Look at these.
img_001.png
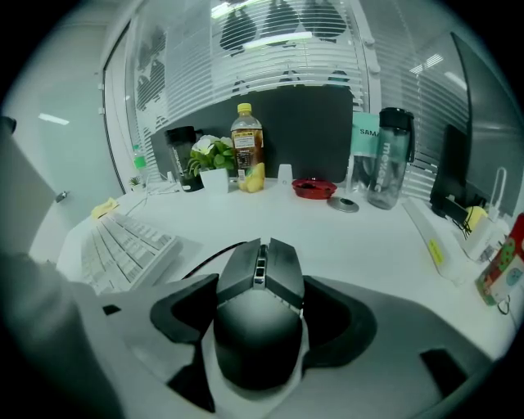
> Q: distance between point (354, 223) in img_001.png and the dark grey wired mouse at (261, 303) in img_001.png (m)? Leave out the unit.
0.183
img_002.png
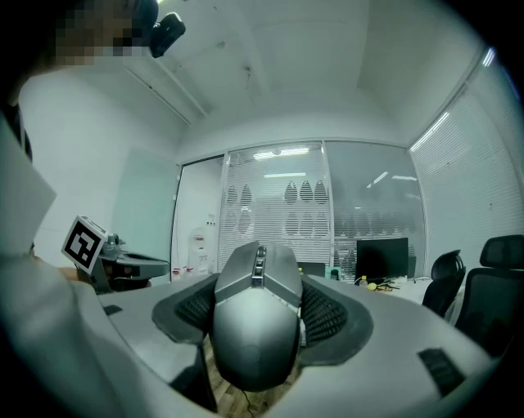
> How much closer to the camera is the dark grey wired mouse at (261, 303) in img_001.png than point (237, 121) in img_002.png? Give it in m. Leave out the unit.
1.569
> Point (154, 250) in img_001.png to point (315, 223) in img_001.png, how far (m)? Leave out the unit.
0.214
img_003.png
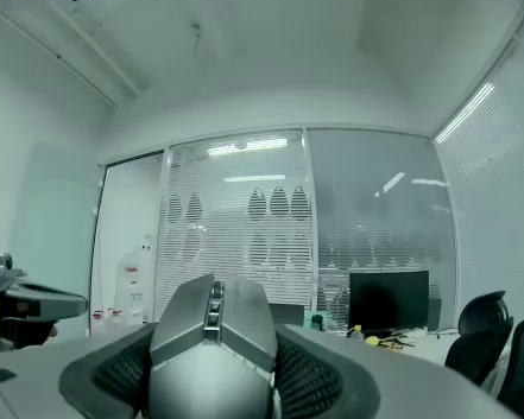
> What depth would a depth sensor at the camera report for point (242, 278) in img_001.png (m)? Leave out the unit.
0.084
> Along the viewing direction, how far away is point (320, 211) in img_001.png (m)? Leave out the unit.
0.208
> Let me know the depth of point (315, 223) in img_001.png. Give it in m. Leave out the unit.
0.180
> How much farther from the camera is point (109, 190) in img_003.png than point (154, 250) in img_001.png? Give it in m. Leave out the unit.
1.492
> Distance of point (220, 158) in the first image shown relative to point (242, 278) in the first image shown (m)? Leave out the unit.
0.258
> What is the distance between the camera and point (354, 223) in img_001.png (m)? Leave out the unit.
0.170
